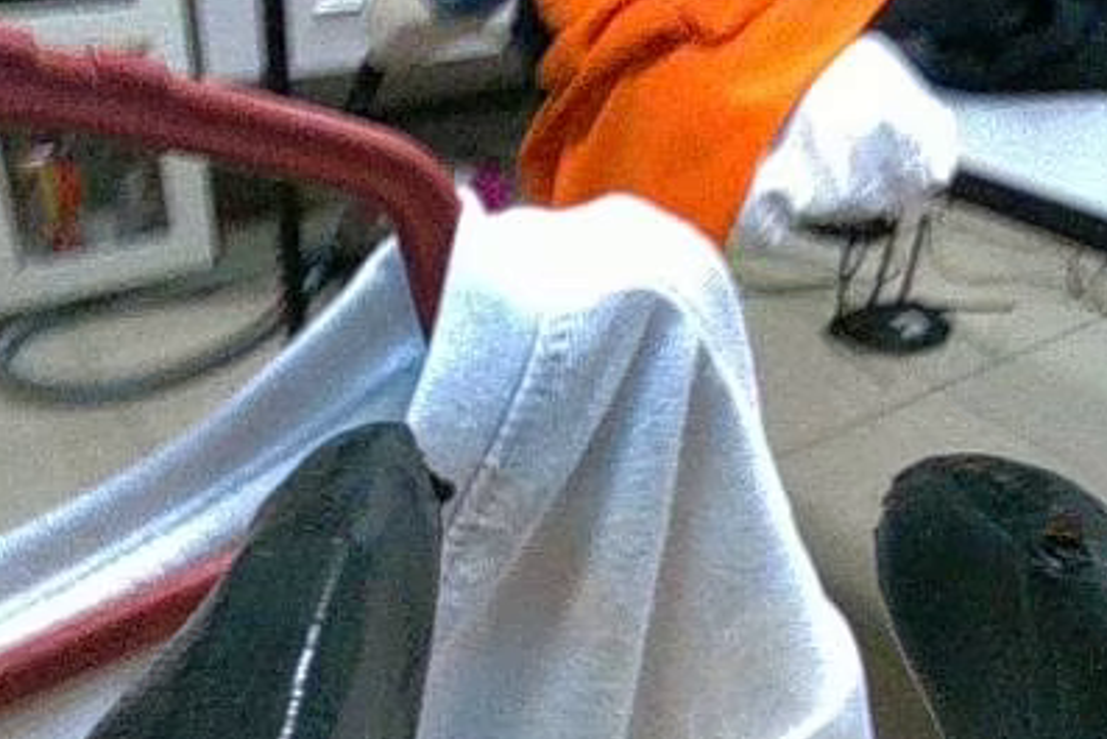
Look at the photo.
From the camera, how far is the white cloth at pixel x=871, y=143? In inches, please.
Somewhere near 23.2 inches.

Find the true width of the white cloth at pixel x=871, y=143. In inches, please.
Something like 2.9 inches.

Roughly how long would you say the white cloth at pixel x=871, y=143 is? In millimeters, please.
Looks like 120 millimeters.

